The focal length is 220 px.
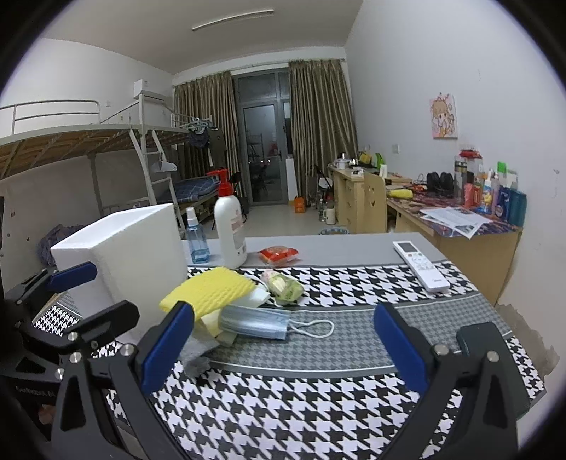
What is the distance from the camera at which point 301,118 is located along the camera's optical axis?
3309 millimetres

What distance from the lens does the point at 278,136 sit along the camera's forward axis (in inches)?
142.60

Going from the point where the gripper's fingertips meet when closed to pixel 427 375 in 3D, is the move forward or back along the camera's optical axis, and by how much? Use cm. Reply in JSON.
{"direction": "back", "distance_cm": 7.5}

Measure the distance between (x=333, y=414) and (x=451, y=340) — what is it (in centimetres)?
18.2

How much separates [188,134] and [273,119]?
5.443 ft

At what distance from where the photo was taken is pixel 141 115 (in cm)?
152.7

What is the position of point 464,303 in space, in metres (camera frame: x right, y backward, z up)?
(0.296, -0.252, -0.102)

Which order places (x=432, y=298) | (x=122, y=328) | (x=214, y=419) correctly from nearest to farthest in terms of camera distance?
(x=122, y=328) → (x=214, y=419) → (x=432, y=298)

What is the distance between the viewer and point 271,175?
3939mm

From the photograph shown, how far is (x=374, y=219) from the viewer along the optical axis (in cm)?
113.3

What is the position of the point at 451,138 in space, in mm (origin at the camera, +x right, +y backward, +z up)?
(1062, -941, 646)

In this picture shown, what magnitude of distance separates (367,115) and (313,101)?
112.8cm

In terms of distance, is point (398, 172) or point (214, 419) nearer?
point (214, 419)

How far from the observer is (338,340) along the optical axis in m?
0.24

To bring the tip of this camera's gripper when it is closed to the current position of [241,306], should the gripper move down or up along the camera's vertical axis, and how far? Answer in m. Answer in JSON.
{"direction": "down", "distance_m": 0.041}

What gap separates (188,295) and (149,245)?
10.9 cm

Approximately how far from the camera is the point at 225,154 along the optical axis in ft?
11.83

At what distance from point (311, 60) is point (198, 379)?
14.333 ft

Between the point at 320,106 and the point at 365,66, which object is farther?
the point at 320,106

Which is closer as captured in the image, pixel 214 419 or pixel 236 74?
pixel 214 419

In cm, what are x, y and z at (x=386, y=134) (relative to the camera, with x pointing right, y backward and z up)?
(116.1, -203.1, 120.6)

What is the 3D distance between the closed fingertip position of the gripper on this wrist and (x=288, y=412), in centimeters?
13.2

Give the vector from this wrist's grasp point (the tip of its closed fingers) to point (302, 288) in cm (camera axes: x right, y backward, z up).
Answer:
(2.8, -19.7, -3.6)

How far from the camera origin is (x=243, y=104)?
343.8cm

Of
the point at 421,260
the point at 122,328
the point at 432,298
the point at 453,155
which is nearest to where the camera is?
the point at 122,328

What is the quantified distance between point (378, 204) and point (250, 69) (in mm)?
3766

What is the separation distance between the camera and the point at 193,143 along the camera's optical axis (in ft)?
8.72
